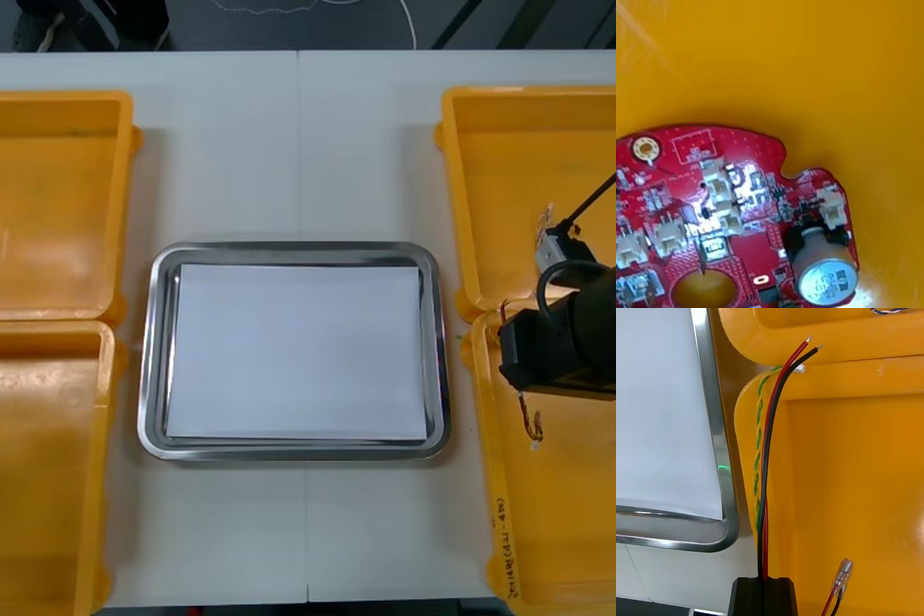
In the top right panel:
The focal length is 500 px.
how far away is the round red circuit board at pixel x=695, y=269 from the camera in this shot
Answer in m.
Around 0.137 metres.
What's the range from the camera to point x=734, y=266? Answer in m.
I'd say 0.138 metres.
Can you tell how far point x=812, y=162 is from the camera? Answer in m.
Approximately 0.143 metres.
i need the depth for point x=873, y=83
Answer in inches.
The depth is 5.4 inches.
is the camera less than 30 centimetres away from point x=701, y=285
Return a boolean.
True
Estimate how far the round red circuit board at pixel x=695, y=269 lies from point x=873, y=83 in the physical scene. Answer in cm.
About 7.1 centimetres, straight-line.
